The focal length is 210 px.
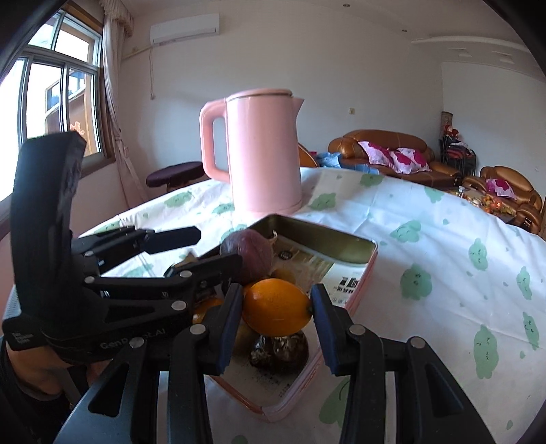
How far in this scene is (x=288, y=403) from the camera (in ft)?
0.297

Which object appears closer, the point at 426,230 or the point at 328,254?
the point at 328,254

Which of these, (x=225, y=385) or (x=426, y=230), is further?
(x=426, y=230)

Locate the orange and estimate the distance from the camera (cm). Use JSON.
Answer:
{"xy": [273, 307], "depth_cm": 10.9}

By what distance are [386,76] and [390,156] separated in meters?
1.508

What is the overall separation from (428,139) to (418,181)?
1850mm

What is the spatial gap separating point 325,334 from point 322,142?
2.804 meters

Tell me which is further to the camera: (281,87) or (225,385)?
(281,87)

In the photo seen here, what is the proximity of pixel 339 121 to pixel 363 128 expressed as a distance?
0.422m

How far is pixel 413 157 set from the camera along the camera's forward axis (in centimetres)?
227.9

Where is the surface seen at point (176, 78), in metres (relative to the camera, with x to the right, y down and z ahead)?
(-1.110, -1.761, 1.657)

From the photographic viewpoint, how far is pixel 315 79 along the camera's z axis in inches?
81.70

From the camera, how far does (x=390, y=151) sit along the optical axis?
2.219m

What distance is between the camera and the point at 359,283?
0.162 metres

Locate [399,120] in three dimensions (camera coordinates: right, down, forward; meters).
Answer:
(2.022, -1.870, 2.594)

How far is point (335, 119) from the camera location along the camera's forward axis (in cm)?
239.9

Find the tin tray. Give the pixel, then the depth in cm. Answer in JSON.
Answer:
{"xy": [340, 236], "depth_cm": 24.1}

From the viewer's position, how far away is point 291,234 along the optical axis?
288 millimetres

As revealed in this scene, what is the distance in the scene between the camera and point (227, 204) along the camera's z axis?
1.458ft
